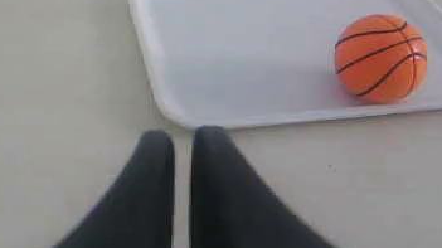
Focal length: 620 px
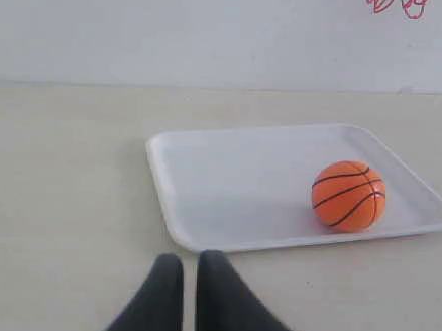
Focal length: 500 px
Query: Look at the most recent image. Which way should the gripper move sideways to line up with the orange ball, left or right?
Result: right
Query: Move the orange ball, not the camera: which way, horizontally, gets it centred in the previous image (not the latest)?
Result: left
